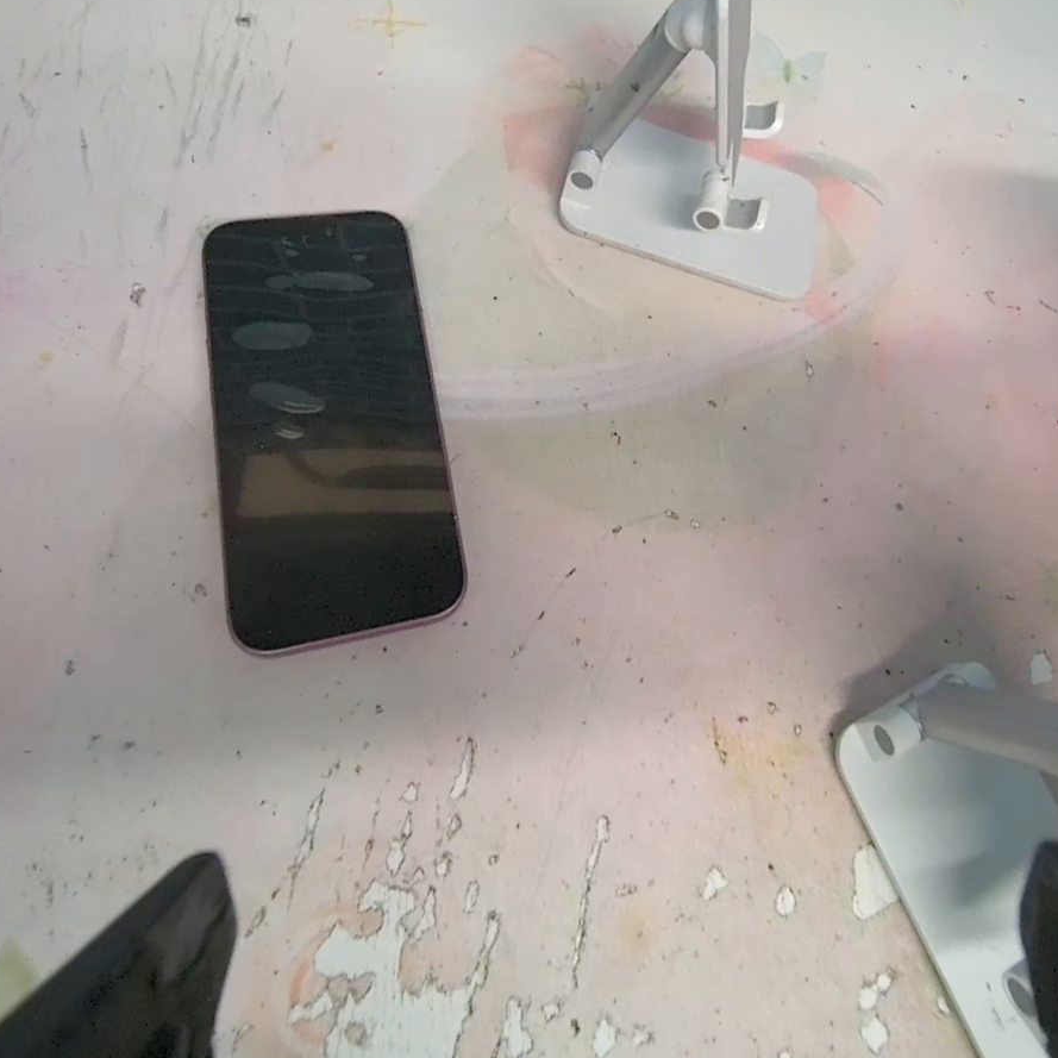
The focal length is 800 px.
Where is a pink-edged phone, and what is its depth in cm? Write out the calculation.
Location: (331, 445)
Edge pixels: (318, 215), (349, 636)
Span in the image = √((349 − 318)² + (636 − 215)²) = 422 px
Physical span ≈ 14.7 cm
Depth = focal length × physical span / span in the image = 800 × 14.7 / 422 = 27.9 cm
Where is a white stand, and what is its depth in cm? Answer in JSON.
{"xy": [664, 196], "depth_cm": 34.7}
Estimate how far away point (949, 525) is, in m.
0.318
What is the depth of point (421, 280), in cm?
31.1
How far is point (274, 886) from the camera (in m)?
0.222
